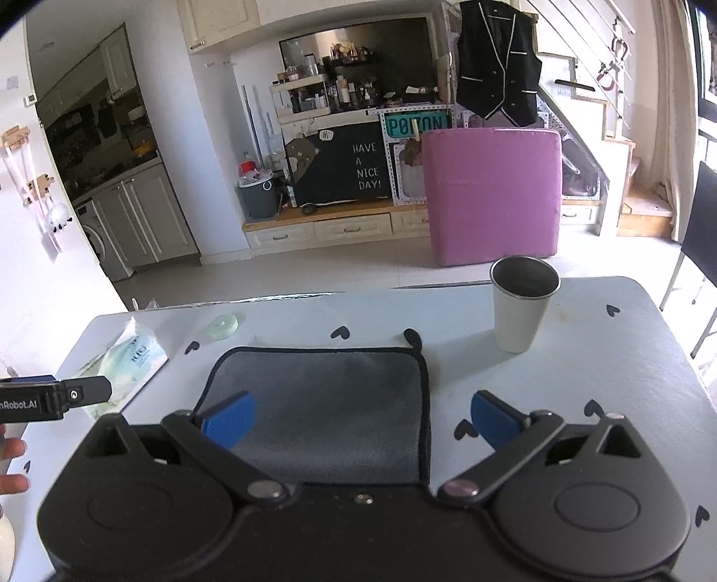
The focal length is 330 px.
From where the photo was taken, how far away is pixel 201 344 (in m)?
0.50

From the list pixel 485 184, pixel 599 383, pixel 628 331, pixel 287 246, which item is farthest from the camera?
pixel 287 246

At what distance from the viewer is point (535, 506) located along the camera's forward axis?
48 millimetres

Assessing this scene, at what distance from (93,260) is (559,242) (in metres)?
2.47

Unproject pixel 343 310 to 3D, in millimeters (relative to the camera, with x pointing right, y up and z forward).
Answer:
(-34, 1, 514)

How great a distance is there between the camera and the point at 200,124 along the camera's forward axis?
5.272ft

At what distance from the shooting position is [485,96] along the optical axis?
53.82 inches

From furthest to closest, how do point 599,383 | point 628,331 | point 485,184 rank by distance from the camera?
1. point 485,184
2. point 628,331
3. point 599,383

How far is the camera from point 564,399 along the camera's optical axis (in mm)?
329

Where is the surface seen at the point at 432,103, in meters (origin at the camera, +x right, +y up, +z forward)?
(0.376, 1.167, 1.588)

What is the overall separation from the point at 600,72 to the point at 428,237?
1567 mm

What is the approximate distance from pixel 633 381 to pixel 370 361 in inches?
13.83

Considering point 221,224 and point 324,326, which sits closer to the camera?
point 324,326

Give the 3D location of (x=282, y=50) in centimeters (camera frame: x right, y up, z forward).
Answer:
(-54.2, 169.8, 163.4)

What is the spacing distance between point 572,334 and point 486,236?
4.601ft

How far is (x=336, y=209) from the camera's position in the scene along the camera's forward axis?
201.8cm

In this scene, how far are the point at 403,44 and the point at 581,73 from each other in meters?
1.10

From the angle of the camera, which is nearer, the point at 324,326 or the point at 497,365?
the point at 497,365

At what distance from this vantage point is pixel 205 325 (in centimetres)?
54.1

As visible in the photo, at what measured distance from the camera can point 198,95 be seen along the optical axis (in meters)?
1.48

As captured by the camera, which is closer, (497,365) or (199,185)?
(497,365)

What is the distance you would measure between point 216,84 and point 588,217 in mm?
2594

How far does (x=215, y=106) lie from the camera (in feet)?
5.45
